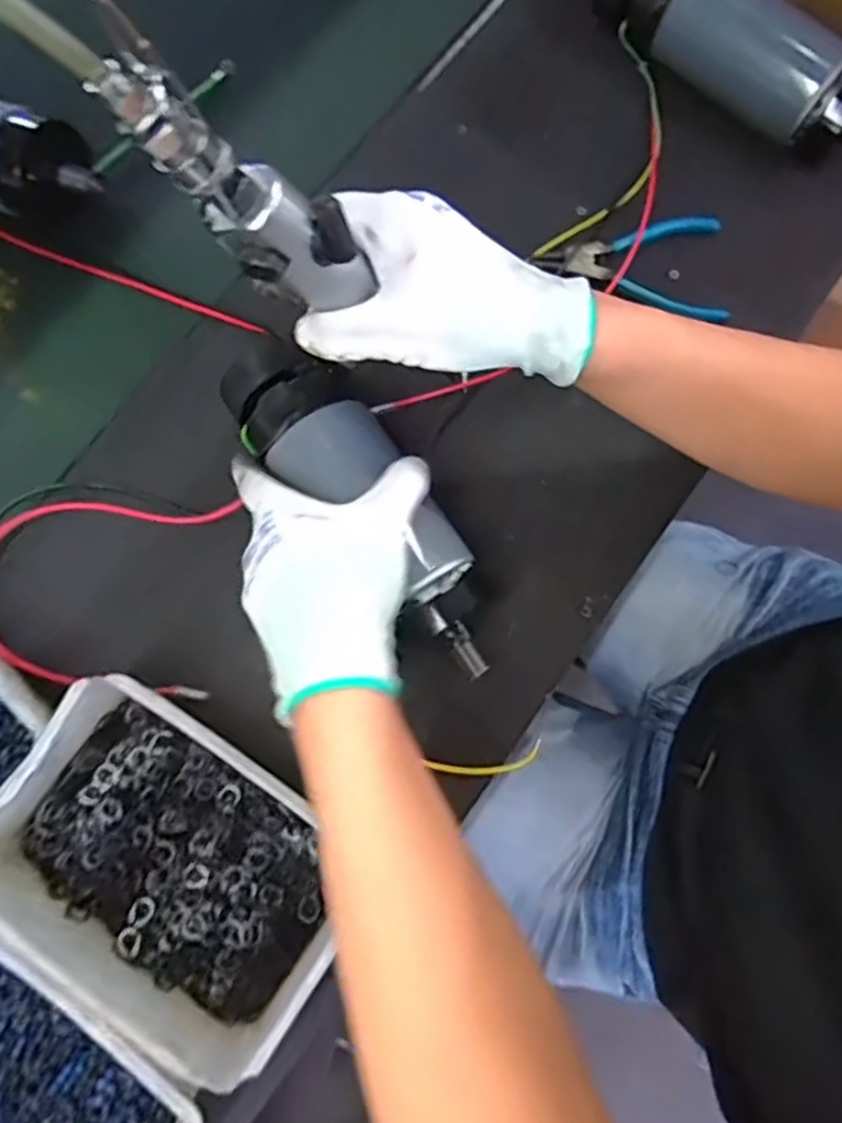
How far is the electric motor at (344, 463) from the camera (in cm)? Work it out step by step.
Edge pixels: (246, 354), (487, 670)
Actual size parallel to the image plane ≈ 24.1 cm
Size in pixels = √((487 - 246)² + (670 - 354)²) = 397 px
Focal length ≈ 700 px
Depth = focal length · actual size / size in pixels = 700 · 24.1 / 397 = 42.5 cm
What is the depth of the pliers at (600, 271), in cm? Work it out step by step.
Edge pixels: (554, 249), (716, 235)
Actual size parallel to the image plane ≈ 11.5 cm
Size in pixels = √((716 - 554)² + (249 - 235)²) = 163 px
Depth = focal length · actual size / size in pixels = 700 · 11.5 / 163 = 49.4 cm
